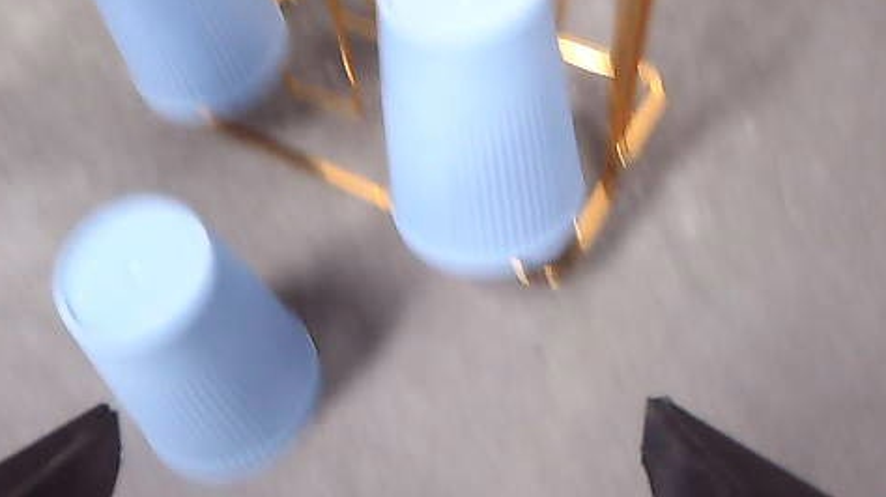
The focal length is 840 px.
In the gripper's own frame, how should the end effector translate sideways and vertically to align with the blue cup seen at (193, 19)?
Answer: The gripper should go 0.080 m left and 0.025 m up.
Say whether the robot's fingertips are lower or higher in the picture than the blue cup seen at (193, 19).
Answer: The robot's fingertips are lower in the picture.
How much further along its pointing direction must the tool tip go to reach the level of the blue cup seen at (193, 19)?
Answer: It's 0.262 m.
